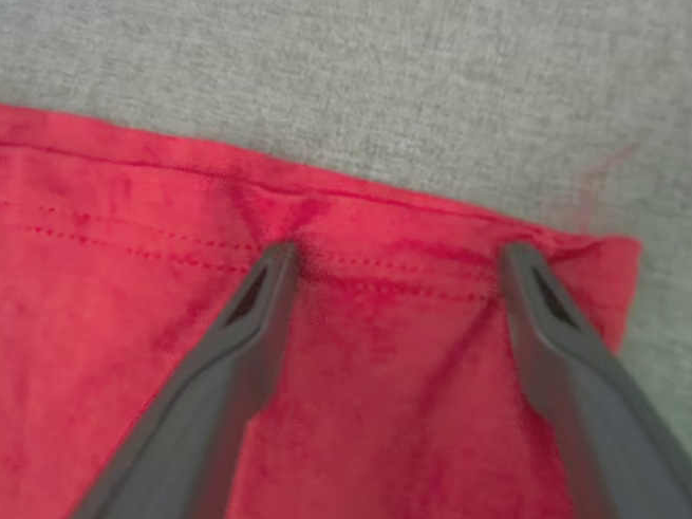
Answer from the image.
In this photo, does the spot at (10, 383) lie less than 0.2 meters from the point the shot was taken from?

Yes

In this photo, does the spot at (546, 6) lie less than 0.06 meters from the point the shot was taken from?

No

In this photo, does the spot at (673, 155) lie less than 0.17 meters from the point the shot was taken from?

Yes

